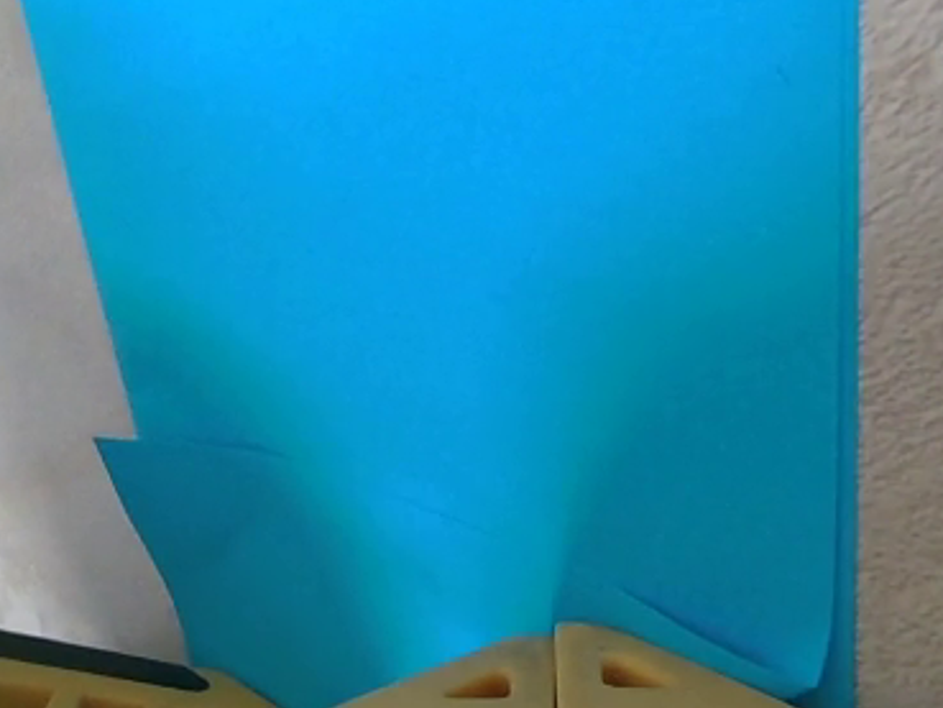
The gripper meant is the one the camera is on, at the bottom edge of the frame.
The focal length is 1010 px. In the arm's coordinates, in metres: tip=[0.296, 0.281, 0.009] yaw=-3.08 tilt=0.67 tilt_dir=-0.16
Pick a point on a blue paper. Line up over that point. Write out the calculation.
Blue paper: at (445, 19)
Going straight down, the gripper lands at: (567, 673)
Gap right in the image: about -0.010 m
Gap up in the image: about 0.059 m
Image right, in the arm's axes = (cos(yaw), sin(yaw)) = (cos(-3.08), sin(-3.08)) = (-0.998, -0.062)
Image up, in the arm's axes = (-sin(yaw), cos(yaw)) = (0.062, -0.998)
Move = gap right * image right + gap up * image up = -0.010 * (-0.998, -0.062) + 0.059 * (0.062, -0.998) = (0.014, -0.058) m
Goal = tip + move = (0.296, 0.281) + (0.014, -0.058) = (0.310, 0.223) m
Length of the move = sqrt(0.014^2 + (-0.058)^2) = 0.060 m
Already lined up (within 0.02 m)? 0.060 >= 0.02, so no
